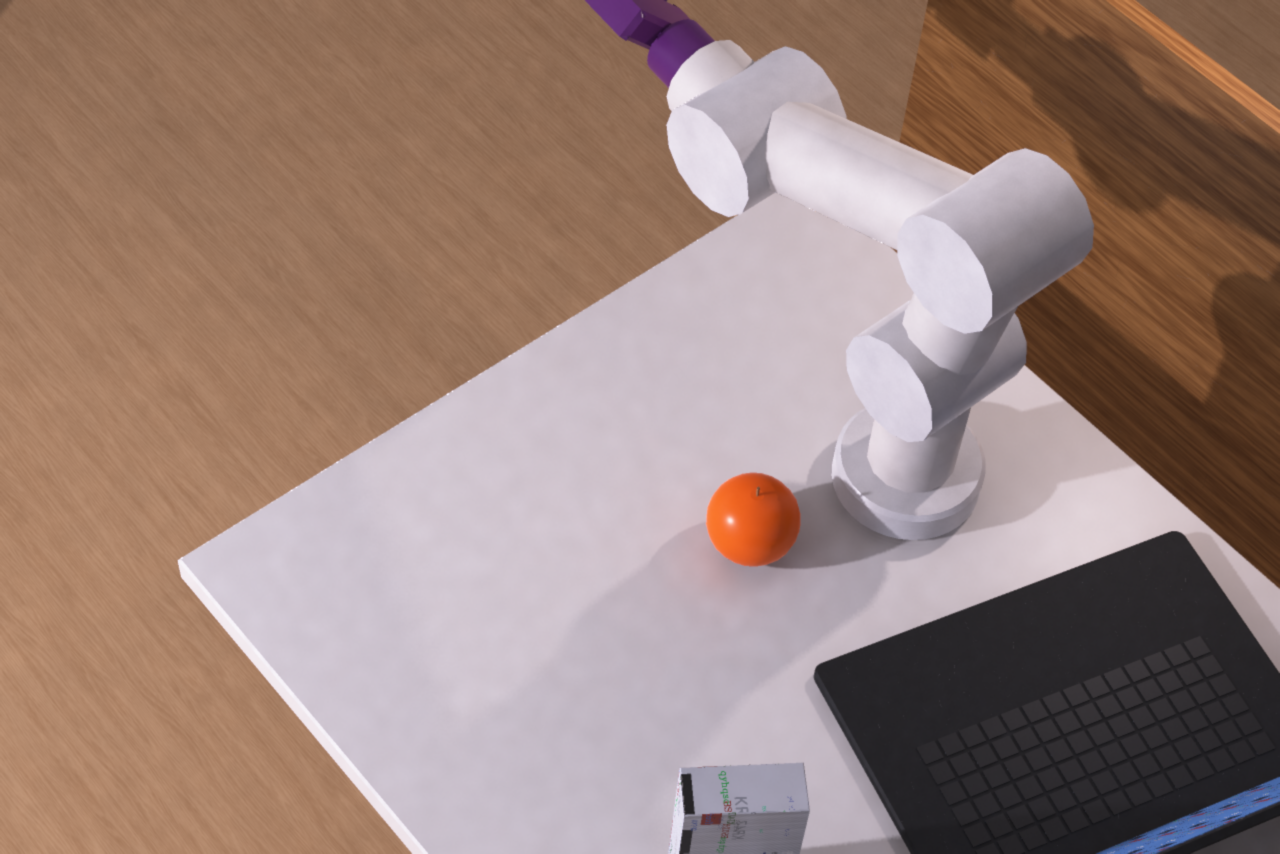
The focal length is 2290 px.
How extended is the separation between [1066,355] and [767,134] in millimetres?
593

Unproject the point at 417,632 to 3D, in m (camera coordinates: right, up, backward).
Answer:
(-0.179, -0.166, -1.843)

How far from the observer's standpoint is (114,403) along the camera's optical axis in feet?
10.064

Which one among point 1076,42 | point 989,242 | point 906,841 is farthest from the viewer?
point 1076,42

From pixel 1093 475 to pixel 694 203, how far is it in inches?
56.80

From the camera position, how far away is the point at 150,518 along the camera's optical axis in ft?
9.720

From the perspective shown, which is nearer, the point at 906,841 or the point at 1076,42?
the point at 906,841

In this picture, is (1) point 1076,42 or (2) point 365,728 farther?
(1) point 1076,42

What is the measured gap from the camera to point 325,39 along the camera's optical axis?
3.486 metres

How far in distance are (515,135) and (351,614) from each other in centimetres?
164.6

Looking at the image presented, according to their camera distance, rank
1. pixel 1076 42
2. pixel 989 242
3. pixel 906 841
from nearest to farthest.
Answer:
1. pixel 989 242
2. pixel 906 841
3. pixel 1076 42

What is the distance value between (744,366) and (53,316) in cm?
144.9

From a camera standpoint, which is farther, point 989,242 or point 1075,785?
point 1075,785

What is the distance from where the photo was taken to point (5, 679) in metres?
2.815

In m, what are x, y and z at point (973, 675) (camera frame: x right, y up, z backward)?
(0.267, -0.199, -1.830)

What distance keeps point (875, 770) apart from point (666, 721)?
0.552ft

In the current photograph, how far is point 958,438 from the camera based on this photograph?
1.866 m

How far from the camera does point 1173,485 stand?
2.204 m

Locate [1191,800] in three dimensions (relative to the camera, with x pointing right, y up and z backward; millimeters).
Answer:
(428, -290, -1774)

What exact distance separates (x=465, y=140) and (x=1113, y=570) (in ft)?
5.600

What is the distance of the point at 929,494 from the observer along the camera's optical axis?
190.4 centimetres

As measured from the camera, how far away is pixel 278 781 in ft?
9.026

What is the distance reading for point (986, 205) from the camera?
1.627m
